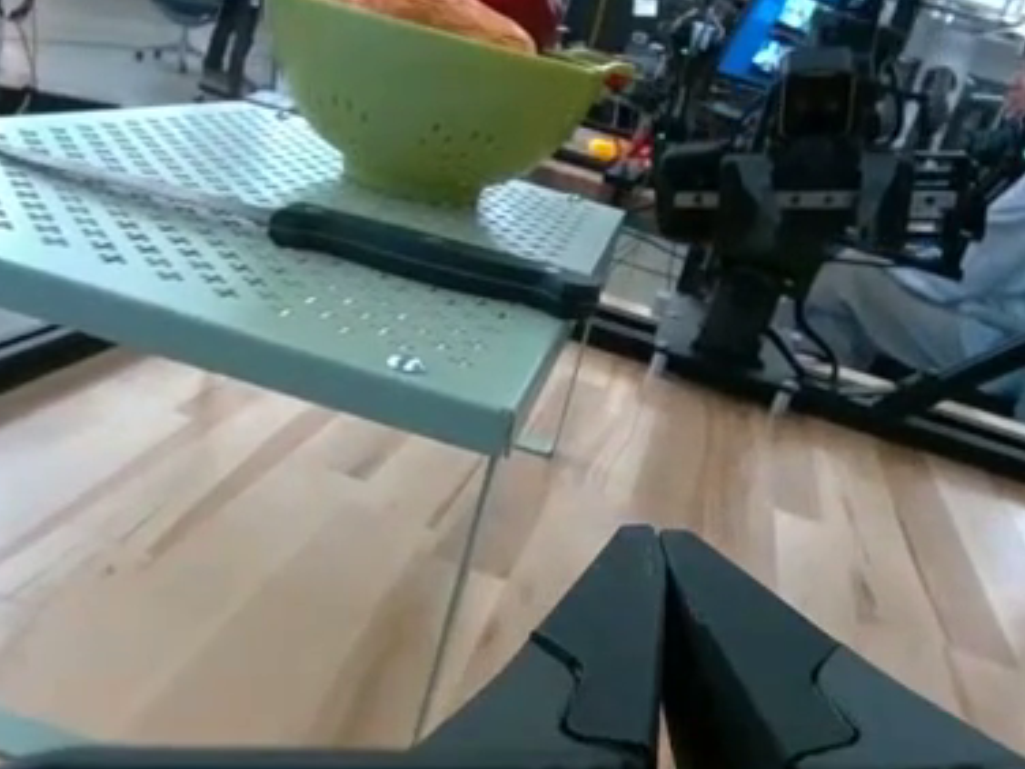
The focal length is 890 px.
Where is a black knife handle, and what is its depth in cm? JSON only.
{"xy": [462, 268], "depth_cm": 27.8}
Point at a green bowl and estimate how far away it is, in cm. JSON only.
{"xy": [442, 110], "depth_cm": 34.0}
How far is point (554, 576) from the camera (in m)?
0.420
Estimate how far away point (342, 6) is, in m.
0.318
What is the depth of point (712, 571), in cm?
9.2
